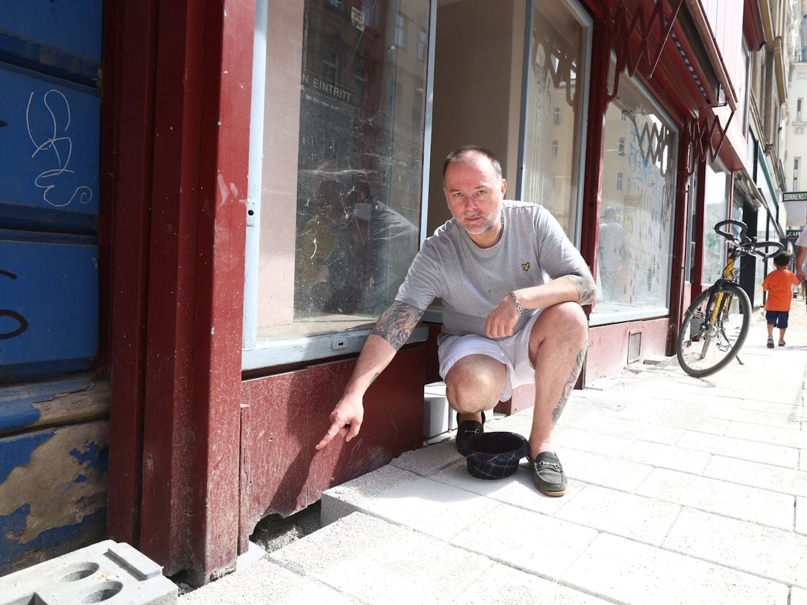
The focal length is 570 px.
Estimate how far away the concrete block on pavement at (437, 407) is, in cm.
293.6
